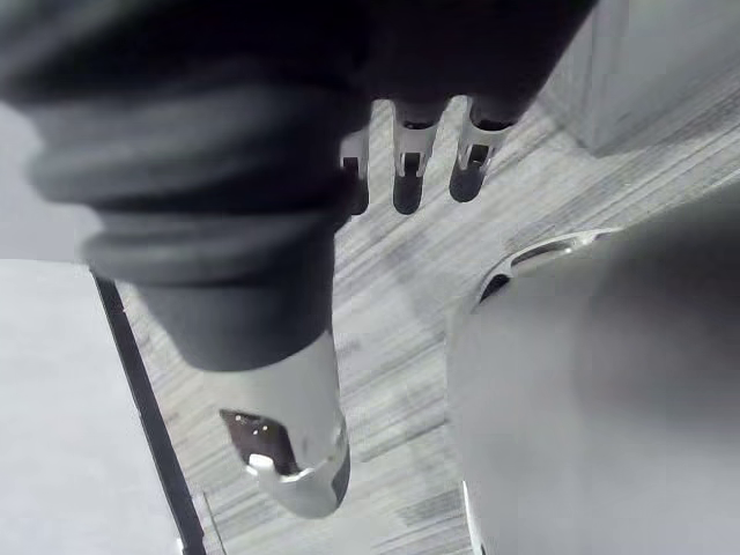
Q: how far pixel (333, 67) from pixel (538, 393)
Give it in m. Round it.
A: 0.12 m
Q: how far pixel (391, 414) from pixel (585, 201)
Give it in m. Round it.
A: 0.47 m
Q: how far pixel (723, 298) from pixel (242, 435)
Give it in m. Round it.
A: 0.11 m
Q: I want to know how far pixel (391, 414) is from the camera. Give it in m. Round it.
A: 0.63 m
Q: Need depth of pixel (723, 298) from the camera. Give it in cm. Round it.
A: 8 cm
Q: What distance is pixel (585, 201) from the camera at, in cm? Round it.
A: 52 cm
